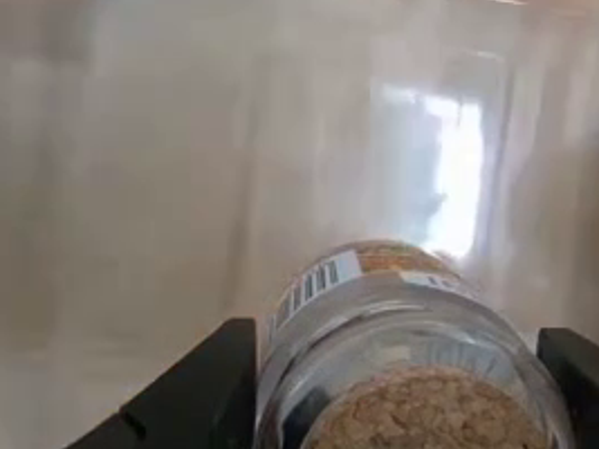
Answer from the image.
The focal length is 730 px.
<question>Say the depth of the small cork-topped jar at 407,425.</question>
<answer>Roughly 3.2 in.</answer>
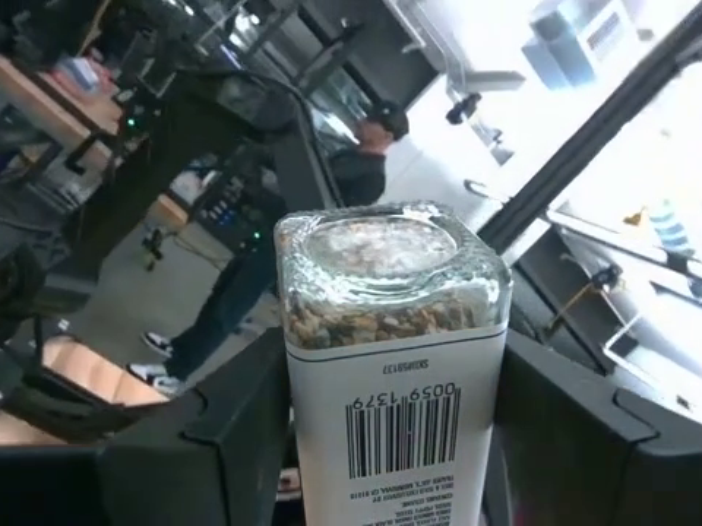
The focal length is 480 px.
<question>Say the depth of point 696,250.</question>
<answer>Roughly 130.3 in.</answer>
